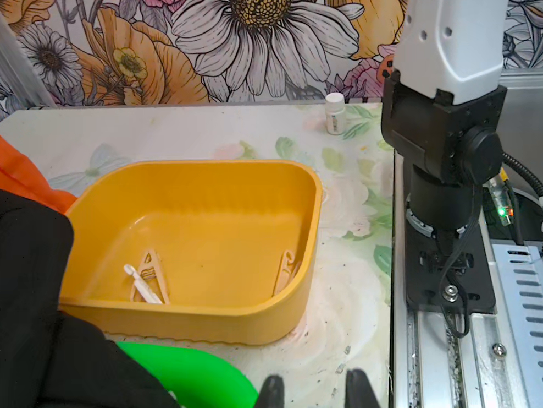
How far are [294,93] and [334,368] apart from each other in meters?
0.488

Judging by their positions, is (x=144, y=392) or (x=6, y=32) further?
(x=6, y=32)

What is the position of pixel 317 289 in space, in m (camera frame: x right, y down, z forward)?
(0.044, 0.072, 0.339)

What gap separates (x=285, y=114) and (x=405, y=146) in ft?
1.057

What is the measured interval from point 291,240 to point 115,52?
21.24 inches

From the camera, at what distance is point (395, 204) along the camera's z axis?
0.392 metres

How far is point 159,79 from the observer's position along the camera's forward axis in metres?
0.726

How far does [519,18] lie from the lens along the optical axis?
0.486 metres

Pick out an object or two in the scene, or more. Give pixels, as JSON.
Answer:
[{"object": "yellow tray", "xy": [195, 320]}]

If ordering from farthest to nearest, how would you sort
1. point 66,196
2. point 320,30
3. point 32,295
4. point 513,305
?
point 320,30, point 66,196, point 513,305, point 32,295

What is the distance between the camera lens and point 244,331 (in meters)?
0.285

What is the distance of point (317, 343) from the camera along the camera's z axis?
304mm

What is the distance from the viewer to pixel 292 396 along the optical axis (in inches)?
11.05

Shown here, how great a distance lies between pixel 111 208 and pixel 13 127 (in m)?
0.419

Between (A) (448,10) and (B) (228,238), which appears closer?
(A) (448,10)

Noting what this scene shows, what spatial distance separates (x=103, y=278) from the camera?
395 mm

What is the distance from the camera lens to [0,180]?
360mm

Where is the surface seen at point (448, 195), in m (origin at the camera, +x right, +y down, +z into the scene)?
(0.154, -0.007, 0.303)
